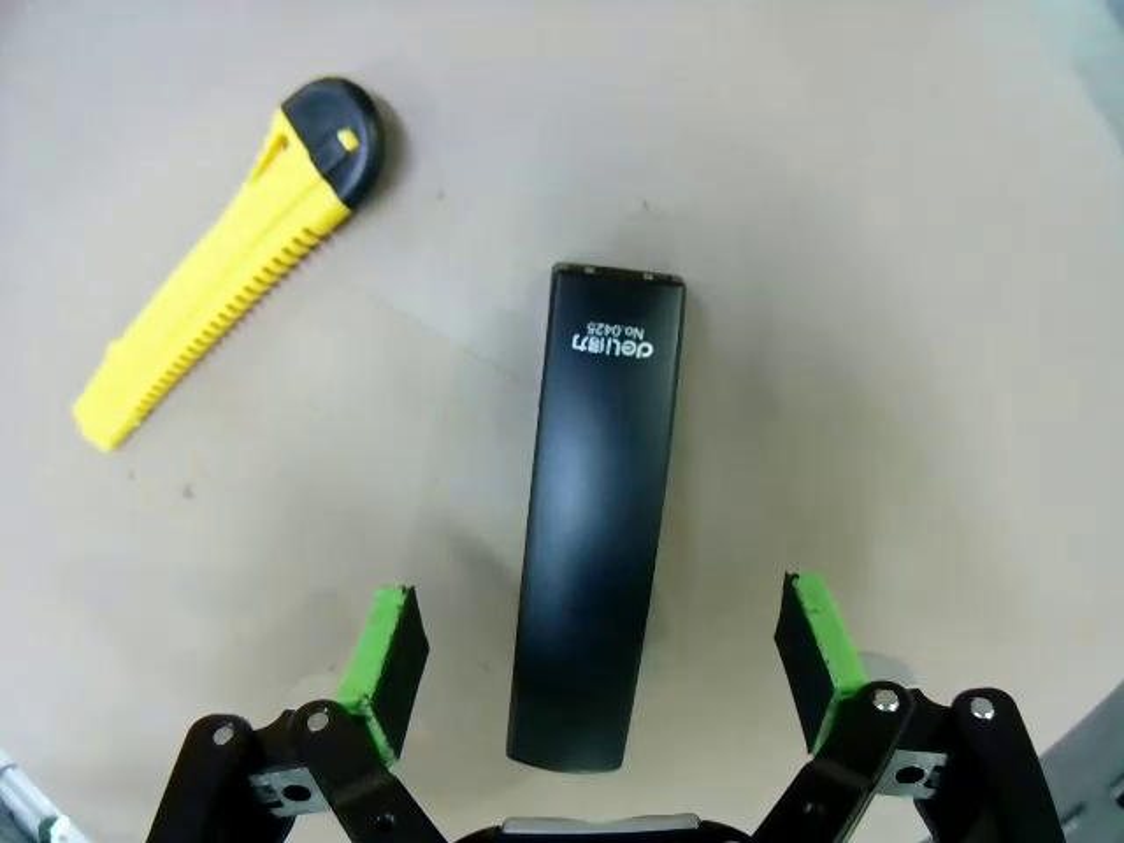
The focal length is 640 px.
open gripper how much for the slim black bar in centimeters?
~2.6 centimeters.
What depth would a depth sensor at the camera report for the slim black bar in centimeters?
~12.6 centimeters.
